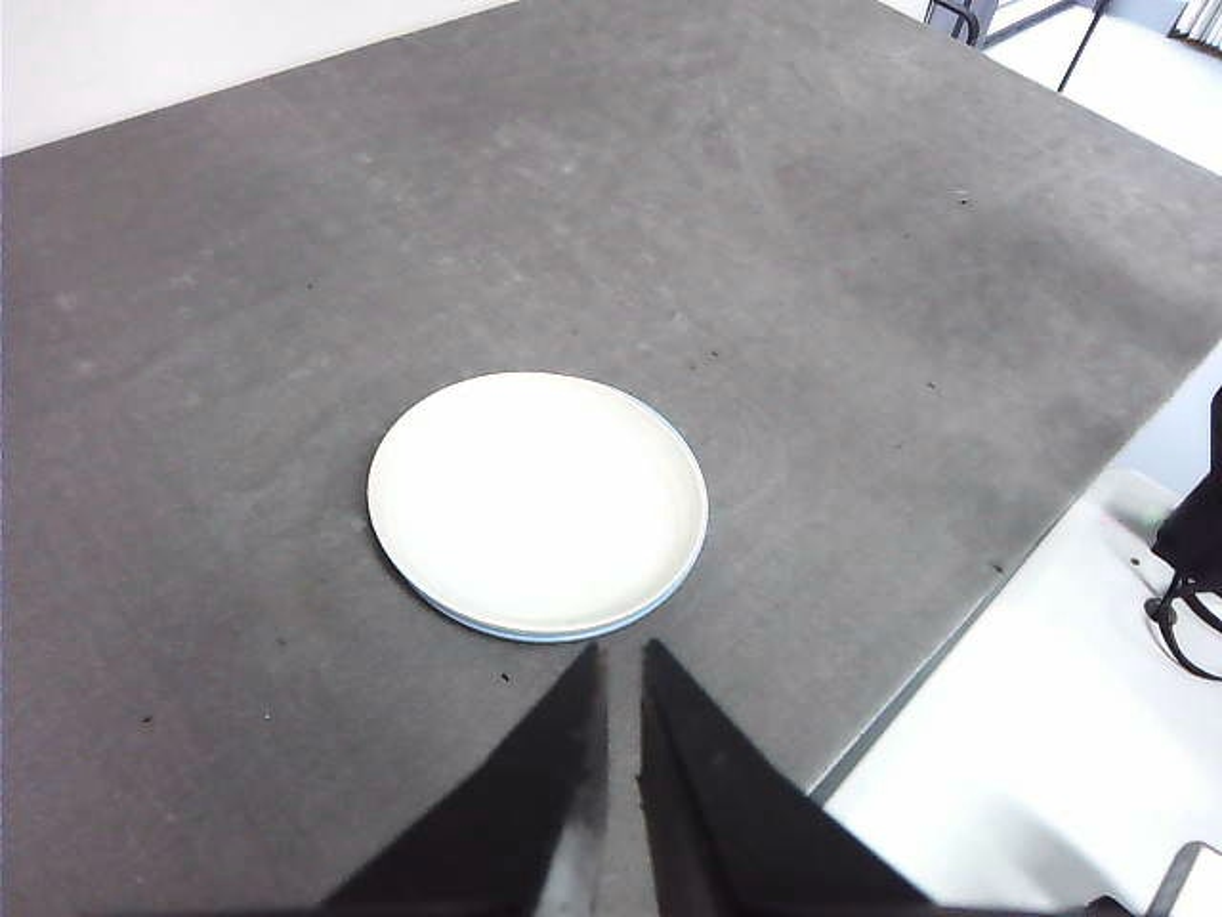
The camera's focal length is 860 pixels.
Q1. Find the true width of the white plate.
A1. The estimated width of the white plate is 20.9 centimeters.

